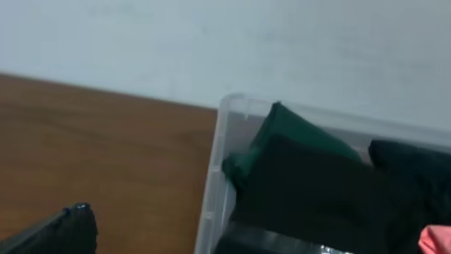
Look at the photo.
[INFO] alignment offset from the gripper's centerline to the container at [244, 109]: Left 3 centimetres; down 14 centimetres.
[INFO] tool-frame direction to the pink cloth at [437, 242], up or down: Down.
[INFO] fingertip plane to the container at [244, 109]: 29 centimetres.
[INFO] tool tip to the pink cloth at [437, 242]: 26 centimetres.
